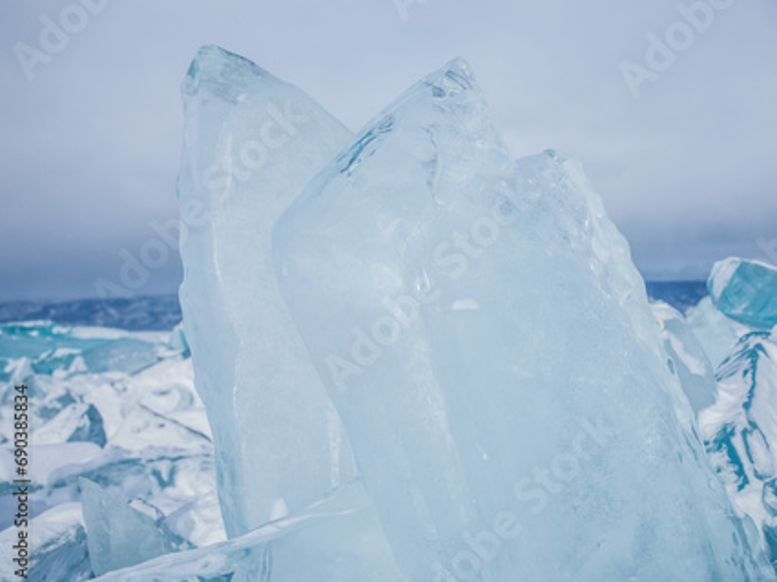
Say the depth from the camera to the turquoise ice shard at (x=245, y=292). 134.2 cm
